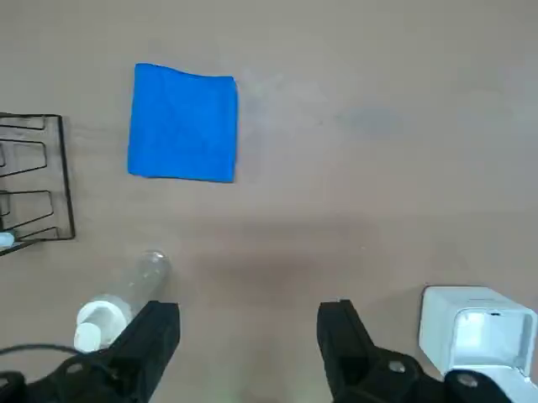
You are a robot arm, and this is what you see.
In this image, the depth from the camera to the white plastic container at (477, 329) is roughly 62 cm.
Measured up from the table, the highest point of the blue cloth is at 4 cm.
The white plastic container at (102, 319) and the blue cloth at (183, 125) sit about 33 cm from each other.
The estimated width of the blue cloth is 18 cm.
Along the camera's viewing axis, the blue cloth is 56 cm out.
